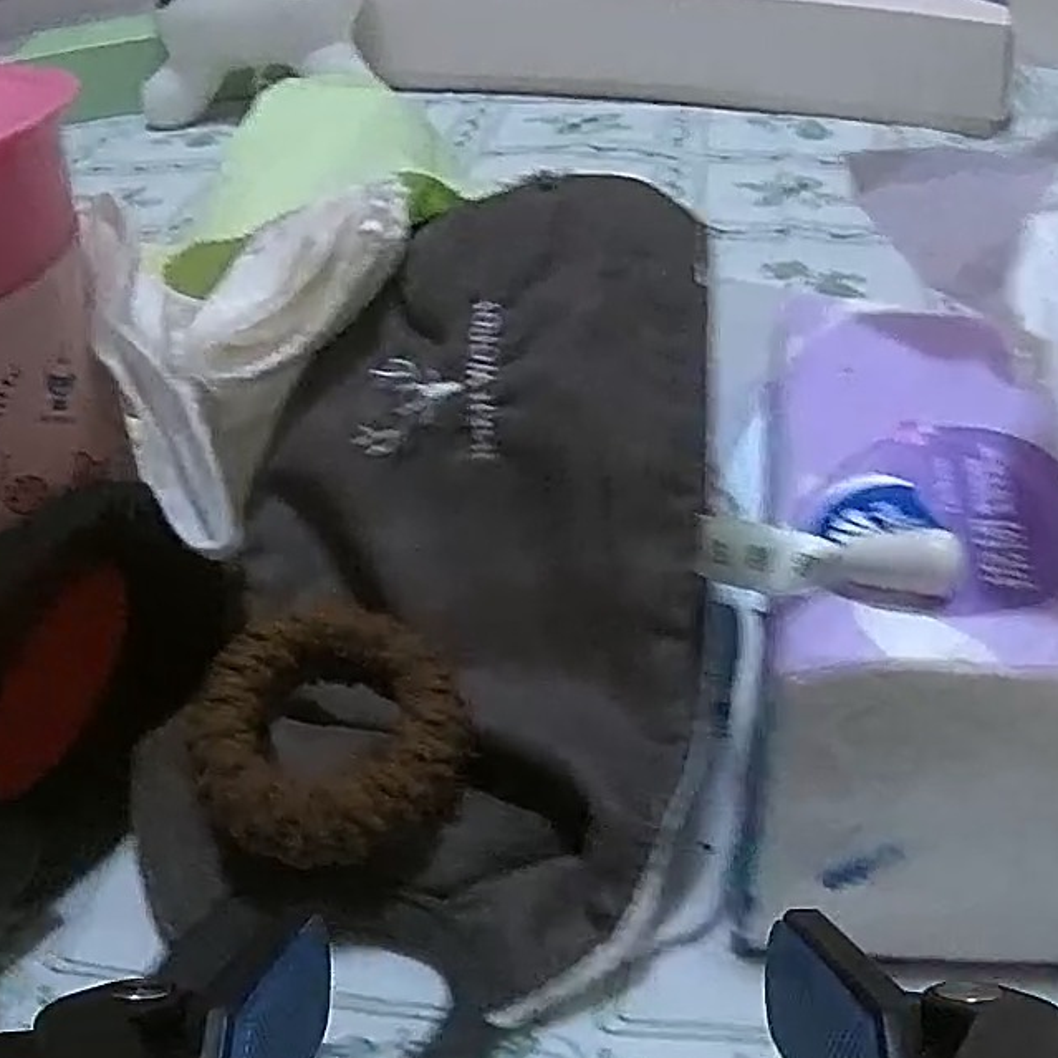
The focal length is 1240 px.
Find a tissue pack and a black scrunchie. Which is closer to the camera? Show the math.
Tissue pack: at (1004, 775), depth ≈ 17.4 cm
Black scrunchie: at (331, 820), depth ≈ 19.8 cm
Comparison: 17.4 < 19.8
Closer to the camera: tissue pack
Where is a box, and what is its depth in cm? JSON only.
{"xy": [764, 20], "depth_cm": 54.7}
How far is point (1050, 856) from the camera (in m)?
0.181
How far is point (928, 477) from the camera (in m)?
0.197
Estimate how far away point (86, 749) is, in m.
0.223
